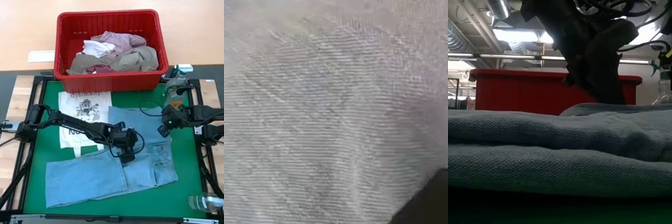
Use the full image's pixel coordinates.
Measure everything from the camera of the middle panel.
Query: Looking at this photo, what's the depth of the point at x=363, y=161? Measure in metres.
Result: 0.121 m
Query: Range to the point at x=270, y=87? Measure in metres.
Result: 0.139 m
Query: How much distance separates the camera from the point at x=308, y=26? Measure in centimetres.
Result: 13.7 cm
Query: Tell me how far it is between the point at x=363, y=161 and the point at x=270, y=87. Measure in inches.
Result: 1.6 in
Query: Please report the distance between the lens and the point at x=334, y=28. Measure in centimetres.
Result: 13.2 cm
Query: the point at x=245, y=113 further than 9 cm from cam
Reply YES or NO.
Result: YES
